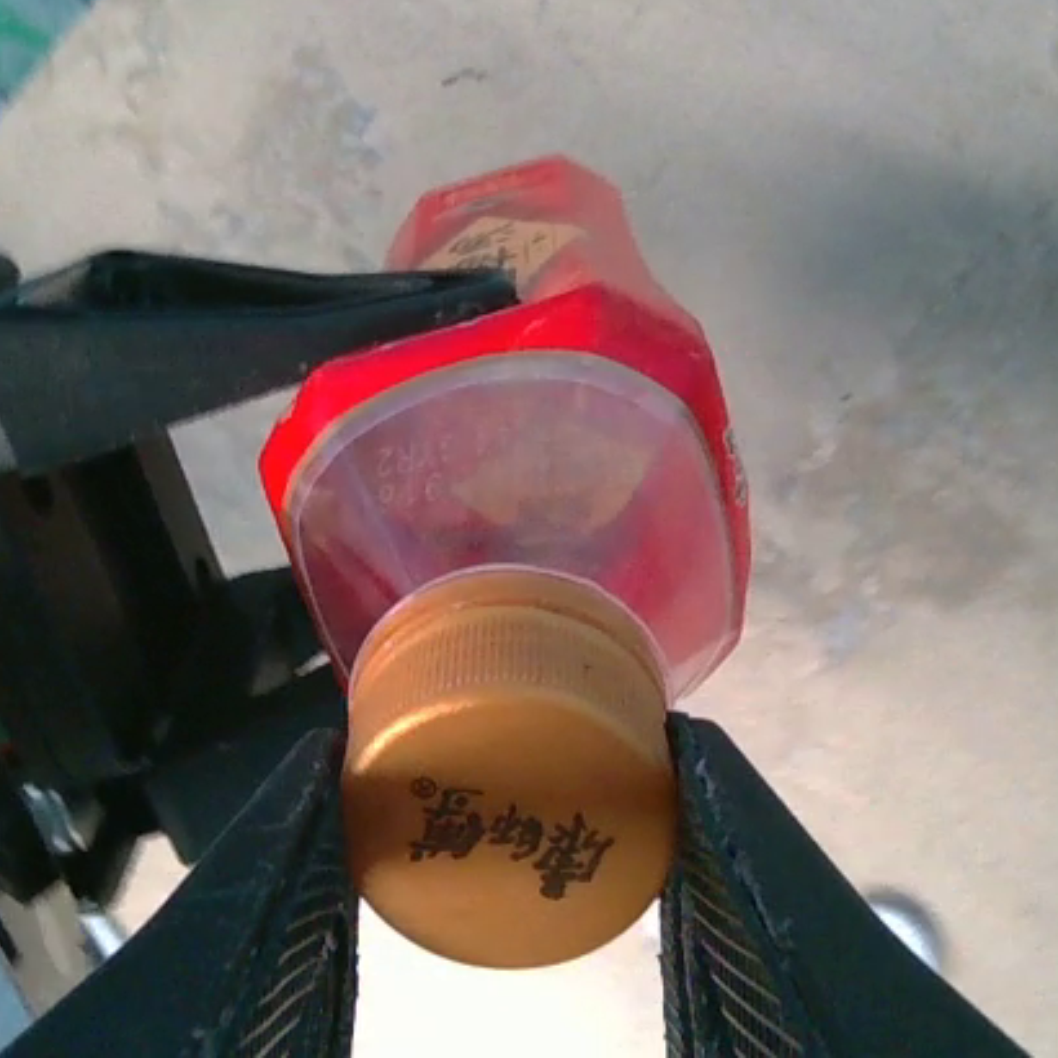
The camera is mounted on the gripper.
width of the orange cap in scene - 1.1 inches
